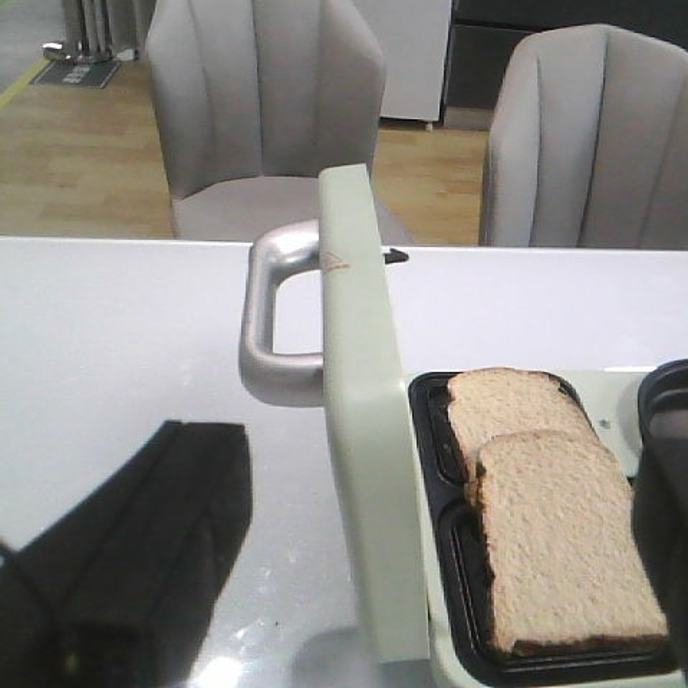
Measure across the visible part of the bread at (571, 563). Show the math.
Real size: about 13.3 cm
Edges: (560, 433), (579, 646)
Size in the image = sqrt((579 - 560)^2 + (646 - 433)^2) = 214 px
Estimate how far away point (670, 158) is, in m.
1.315
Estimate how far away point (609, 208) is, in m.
1.374
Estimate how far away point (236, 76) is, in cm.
150.0
